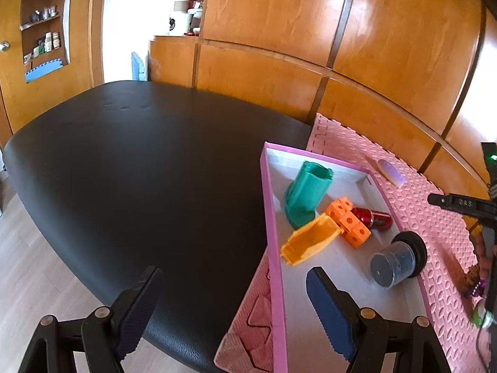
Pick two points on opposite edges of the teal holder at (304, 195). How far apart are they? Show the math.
Physical span: about 7.1 cm
Edge pixels: (290, 224), (319, 164)
Span in pixels = sqrt((319 - 290)^2 + (224 - 164)^2) = 67 px
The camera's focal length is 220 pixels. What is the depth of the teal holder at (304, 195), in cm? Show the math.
Distance from the camera = focal length * physical span / span in pixels = 220 * 7.1 / 67 = 23.3 cm
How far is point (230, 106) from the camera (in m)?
0.508
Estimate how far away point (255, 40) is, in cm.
43.7
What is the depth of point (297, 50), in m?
0.416
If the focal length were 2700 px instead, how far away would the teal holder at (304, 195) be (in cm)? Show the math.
Distance from the camera = focal length * physical span / span in pixels = 2700 * 7.1 / 67 = 286.1 cm
